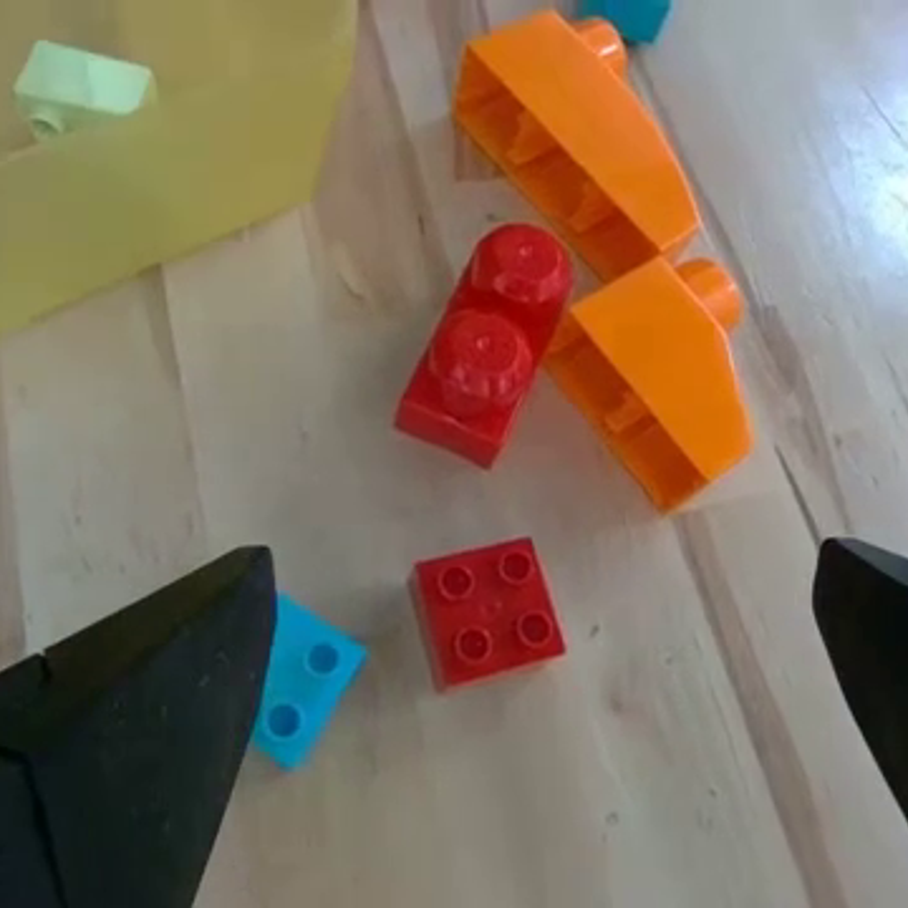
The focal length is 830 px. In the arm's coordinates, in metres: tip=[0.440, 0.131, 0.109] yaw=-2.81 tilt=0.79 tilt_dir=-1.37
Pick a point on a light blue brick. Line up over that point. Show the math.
Light blue brick: at (298, 682)
Where the gripper would land: (471, 701)
Error right in the picture ≈ -0.042 m
Error up in the picture ≈ 0.001 m
Picture right, in the arm's axes = (cos(yaw), sin(yaw)) = (cos(-2.81), sin(-2.81)) = (-0.946, -0.326)
Picture up, in the arm's axes = (-sin(yaw), cos(yaw)) = (0.326, -0.946)
Move = error right · picture right + error up · picture up = -0.042 · (-0.946, -0.326) + 0.001 · (0.326, -0.946) = (0.040, 0.013) m
Goal = tip + move = (0.440, 0.131) + (0.040, 0.013) = (0.480, 0.144) m
Distance to move = √(0.040² + 0.013²) = 0.042 m
Lined up before the move (within 0.02 m)? 0.042 ≥ 0.02, so no
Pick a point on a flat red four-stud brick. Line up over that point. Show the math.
Flat red four-stud brick: at (490, 609)
Where the gripper would land: (471, 701)
Error right in the picture ≈ 0.003 m
Error up in the picture ≈ 0.020 m
Picture right, in the arm's axes = (cos(yaw), sin(yaw)) = (cos(-2.81), sin(-2.81)) = (-0.946, -0.326)
Picture up, in the arm's axes = (-sin(yaw), cos(yaw)) = (0.326, -0.946)
Move = error right · picture right + error up · picture up = 0.003 · (-0.946, -0.326) + 0.020 · (0.326, -0.946) = (0.004, -0.020) m
Goal = tip + move = (0.440, 0.131) + (0.004, -0.020) = (0.444, 0.111) m
Distance to move = √(0.004² + (-0.020)²) = 0.02040 m
Lined up before the move (within 0.02 m)? 0.02040 ≥ 0.02, so no
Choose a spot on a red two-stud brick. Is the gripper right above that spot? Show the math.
Red two-stud brick: at (480, 346)
Where the gripper would land: (471, 701)
Error right in the picture ≈ -0.002 m
Error up in the picture ≈ 0.084 m
Picture right, in the arm's axes = (cos(yaw), sin(yaw)) = (cos(-2.81), sin(-2.81)) = (-0.946, -0.326)
Picture up, in the arm's axes = (-sin(yaw), cos(yaw)) = (0.326, -0.946)
Move = error right · picture right + error up · picture up = -0.002 · (-0.946, -0.326) + 0.084 · (0.326, -0.946) = (0.029, -0.079) m
Goal = tip + move = (0.440, 0.131) + (0.029, -0.079) = (0.469, 0.052) m
Distance to move = √(0.029² + (-0.079)²) = 0.084 m
Lined up (within 0.02 m)? 0.084 ≥ 0.02, so no
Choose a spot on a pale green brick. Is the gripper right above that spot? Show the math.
Pale green brick: at (79, 81)
Where the gripper would land: (471, 701)
Error right in the picture ≈ -0.115 m
Error up in the picture ≈ 0.157 m
Picture right, in the arm's axes = (cos(yaw), sin(yaw)) = (cos(-2.81), sin(-2.81)) = (-0.946, -0.326)
Picture up, in the arm's axes = (-sin(yaw), cos(yaw)) = (0.326, -0.946)
Move = error right · picture right + error up · picture up = -0.115 · (-0.946, -0.326) + 0.157 · (0.326, -0.946) = (0.160, -0.111) m
Goal = tip + move = (0.440, 0.131) + (0.160, -0.111) = (0.600, 0.020) m
Distance to move = √(0.160² + (-0.111)²) = 0.195 m
Lined up (within 0.02 m)? 0.195 ≥ 0.02, so no
